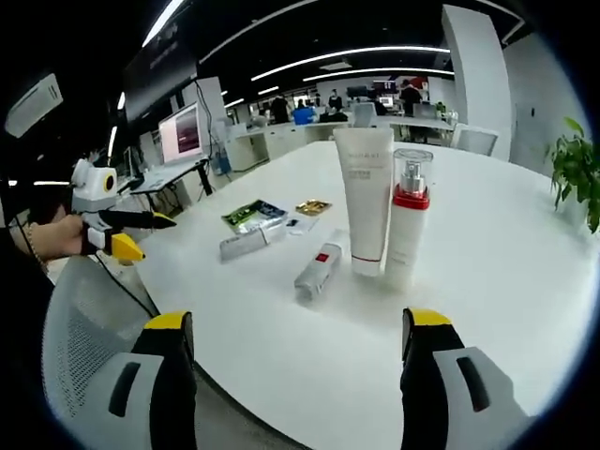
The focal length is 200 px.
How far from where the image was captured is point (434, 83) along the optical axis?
10.528 ft

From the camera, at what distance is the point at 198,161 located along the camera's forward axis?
665 mm

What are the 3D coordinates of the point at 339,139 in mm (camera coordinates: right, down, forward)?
(43, -86, 181)

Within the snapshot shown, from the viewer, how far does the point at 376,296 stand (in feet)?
0.737

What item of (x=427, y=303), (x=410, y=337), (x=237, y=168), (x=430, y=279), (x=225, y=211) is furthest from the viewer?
(x=237, y=168)

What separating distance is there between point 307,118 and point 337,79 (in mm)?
3446

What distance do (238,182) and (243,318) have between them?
61.4cm

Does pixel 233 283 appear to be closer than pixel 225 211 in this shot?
Yes

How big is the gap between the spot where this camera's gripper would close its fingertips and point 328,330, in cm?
10.0

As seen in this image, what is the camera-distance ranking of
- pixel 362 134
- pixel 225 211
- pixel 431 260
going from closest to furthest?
1. pixel 362 134
2. pixel 431 260
3. pixel 225 211

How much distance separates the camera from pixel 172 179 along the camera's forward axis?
0.571m

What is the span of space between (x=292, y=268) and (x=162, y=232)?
0.459 meters

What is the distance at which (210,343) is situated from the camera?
0.203m

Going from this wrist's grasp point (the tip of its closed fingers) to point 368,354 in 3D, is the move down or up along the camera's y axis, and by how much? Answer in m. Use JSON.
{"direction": "down", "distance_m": 0.078}

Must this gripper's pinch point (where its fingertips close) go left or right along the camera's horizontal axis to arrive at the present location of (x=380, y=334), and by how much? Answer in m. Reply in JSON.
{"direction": "right", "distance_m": 0.080}

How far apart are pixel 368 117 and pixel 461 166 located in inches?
62.36

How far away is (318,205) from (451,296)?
335mm

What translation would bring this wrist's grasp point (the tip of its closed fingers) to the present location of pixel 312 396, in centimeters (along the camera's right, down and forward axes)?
(0.4, 10.8, 1.1)

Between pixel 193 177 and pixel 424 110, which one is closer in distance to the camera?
pixel 193 177

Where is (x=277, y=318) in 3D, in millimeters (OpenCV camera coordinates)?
(-24, 115, 228)

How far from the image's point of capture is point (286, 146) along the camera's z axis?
2796 millimetres

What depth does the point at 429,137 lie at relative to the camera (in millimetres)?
2360

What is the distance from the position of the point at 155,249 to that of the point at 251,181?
422 mm

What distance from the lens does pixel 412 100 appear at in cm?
282.8

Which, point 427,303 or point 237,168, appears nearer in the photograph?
point 427,303

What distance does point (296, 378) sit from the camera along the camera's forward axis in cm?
15.8

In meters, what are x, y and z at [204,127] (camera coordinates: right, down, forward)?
(-0.364, -0.388, 0.657)
